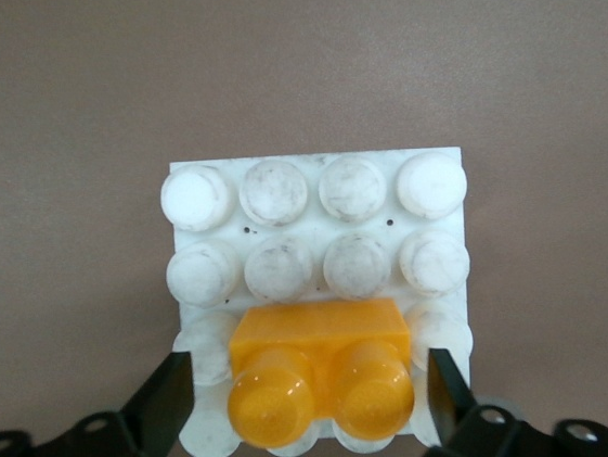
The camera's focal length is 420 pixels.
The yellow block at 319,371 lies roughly 0.020 m from the fingertips.
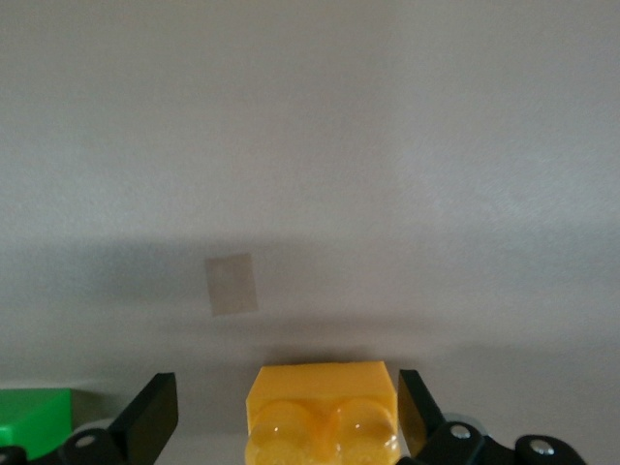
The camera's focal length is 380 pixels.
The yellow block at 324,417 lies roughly 0.022 m from the fingertips.
